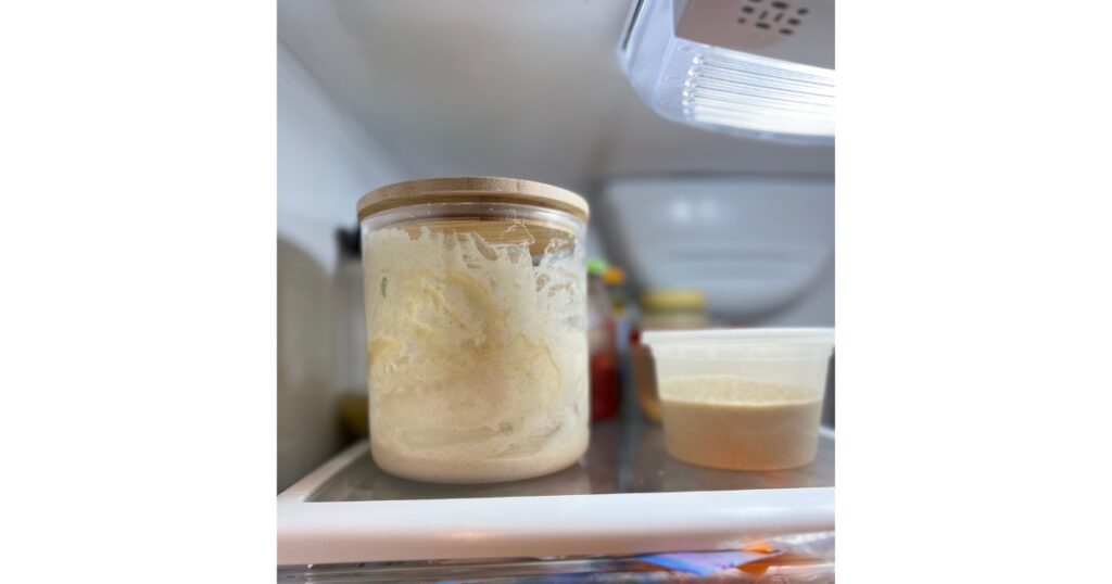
longest dimension the container lid at x=472, y=192
Reply in plain English.
Answer: Around 101 millimeters, longest side.
How wide does the glass jar at x=476, y=327 measure? Reply in plain English.
Answer: Around 99 millimeters, I'd say.
